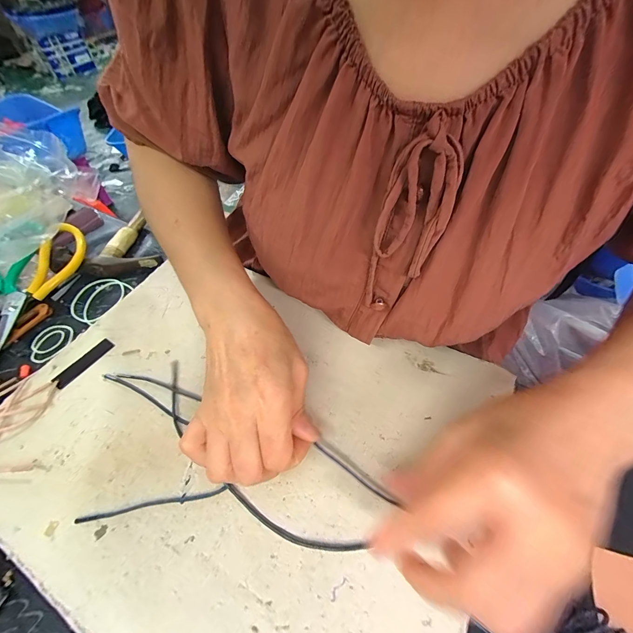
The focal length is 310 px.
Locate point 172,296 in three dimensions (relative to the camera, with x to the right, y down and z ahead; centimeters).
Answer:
(-16.0, -2.3, 34.5)

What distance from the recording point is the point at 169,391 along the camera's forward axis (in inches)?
10.80

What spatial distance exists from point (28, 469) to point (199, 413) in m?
0.156

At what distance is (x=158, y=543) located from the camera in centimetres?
21.2

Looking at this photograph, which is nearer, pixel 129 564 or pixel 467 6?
pixel 467 6

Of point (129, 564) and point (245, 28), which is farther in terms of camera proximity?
point (129, 564)

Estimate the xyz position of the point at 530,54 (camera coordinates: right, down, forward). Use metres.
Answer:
(0.089, -0.109, 0.129)

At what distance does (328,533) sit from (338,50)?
0.927 feet

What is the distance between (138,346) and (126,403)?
59 millimetres

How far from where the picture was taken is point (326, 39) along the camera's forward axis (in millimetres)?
148

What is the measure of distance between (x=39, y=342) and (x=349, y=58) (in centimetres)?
41.1

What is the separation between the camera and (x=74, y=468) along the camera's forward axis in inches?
9.56

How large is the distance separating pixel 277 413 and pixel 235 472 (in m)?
0.048

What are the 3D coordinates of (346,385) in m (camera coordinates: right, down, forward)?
(0.027, 0.061, 0.274)

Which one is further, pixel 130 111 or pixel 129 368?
pixel 129 368

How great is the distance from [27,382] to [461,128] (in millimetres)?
397

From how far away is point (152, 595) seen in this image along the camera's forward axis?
0.643 ft

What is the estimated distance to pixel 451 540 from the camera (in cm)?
14.4

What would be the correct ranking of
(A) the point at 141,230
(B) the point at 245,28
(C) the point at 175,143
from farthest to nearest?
(A) the point at 141,230 > (C) the point at 175,143 > (B) the point at 245,28

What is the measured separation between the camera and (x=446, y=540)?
146mm

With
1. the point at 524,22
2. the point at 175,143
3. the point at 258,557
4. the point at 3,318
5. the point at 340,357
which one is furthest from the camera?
the point at 3,318

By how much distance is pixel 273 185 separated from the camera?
0.205 metres

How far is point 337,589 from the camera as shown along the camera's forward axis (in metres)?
0.193
